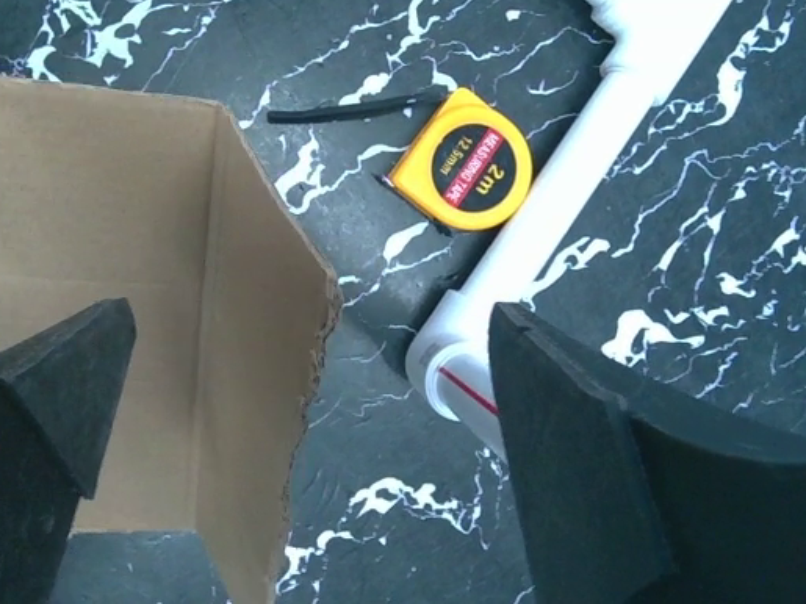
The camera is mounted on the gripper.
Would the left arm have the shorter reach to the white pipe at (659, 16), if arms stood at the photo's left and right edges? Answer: no
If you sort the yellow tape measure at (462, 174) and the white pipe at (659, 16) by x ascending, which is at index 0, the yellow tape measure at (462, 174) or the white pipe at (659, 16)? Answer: the yellow tape measure
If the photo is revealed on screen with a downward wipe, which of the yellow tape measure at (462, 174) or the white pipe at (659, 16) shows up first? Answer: the white pipe
